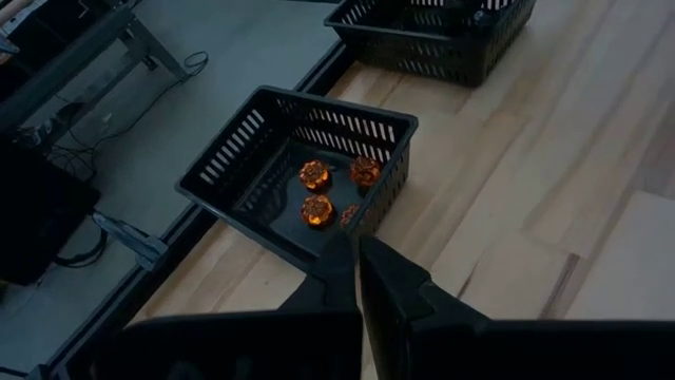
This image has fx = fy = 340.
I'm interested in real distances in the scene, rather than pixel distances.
1. Quick check: how far is pixel x=20, y=48 from pixel x=250, y=236?
Approx. 240.8 cm
2. Not the pixel distance, the real one: how far is pixel x=157, y=307 from pixel x=572, y=312?
Approx. 28.3 cm
3. I'm trying to figure out if pixel x=572, y=312 or pixel x=20, y=48 is closer to the camera. Which?
Pixel x=572, y=312
